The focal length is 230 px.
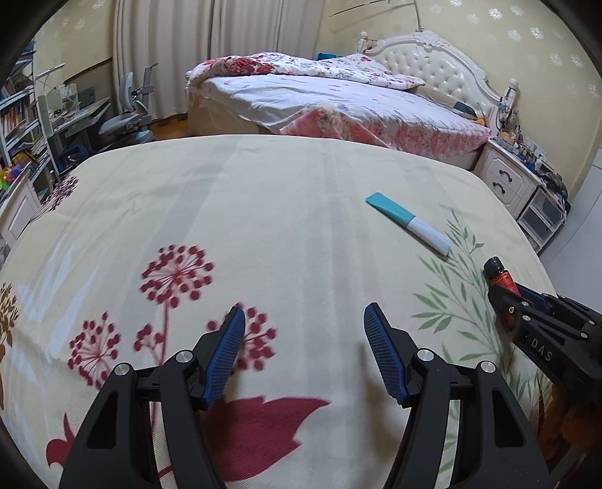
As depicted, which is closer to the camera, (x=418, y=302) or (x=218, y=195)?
(x=418, y=302)

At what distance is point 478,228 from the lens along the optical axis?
22.1 cm

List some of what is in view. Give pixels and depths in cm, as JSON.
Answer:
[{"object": "bed", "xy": [339, 100], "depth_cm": 53.5}]

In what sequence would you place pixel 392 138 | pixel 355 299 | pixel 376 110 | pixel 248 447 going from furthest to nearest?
pixel 392 138, pixel 376 110, pixel 355 299, pixel 248 447

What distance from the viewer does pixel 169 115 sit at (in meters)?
1.927

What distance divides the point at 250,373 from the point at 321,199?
0.160m

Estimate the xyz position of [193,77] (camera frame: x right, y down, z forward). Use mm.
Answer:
(-673, -1071, 982)

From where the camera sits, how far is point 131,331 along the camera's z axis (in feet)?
0.357

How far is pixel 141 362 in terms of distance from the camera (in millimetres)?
99

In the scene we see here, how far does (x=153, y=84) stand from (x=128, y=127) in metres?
0.803

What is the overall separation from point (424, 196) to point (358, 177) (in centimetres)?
8.5

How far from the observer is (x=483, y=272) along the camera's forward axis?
173mm

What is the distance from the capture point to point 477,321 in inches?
5.47

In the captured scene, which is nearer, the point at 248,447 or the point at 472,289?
the point at 248,447

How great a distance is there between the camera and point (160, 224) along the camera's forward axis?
0.171 metres

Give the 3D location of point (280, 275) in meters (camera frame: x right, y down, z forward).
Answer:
(-0.016, 0.015, 0.153)

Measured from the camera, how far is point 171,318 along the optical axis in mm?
121

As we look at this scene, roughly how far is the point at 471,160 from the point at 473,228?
1536mm
